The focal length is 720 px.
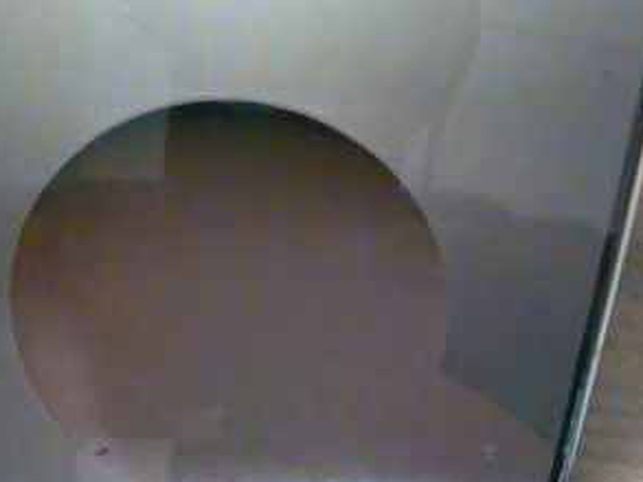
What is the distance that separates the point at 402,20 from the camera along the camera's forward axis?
2.55 inches

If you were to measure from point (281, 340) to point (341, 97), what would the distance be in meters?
0.025

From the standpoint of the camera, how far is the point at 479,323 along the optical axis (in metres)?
0.075

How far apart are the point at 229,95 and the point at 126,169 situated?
0.012 metres

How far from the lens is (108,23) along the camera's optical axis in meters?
0.062

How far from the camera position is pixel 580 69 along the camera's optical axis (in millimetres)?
68

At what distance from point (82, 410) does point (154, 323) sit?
14 millimetres

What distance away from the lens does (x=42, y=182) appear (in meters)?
0.066

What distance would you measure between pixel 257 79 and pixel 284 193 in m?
0.011

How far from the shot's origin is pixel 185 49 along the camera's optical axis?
2.51 inches

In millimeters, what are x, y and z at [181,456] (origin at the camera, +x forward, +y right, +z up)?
(77, -16, -24)

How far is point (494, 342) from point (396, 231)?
16mm

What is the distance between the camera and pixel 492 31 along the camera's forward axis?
0.216 ft

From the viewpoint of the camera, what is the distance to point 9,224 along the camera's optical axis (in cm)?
6.7

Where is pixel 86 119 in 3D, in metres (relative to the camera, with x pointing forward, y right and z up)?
(0.065, -0.022, 0.011)

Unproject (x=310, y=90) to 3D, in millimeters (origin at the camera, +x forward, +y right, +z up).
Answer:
(66, -1, 14)

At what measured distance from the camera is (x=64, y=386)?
0.073 meters
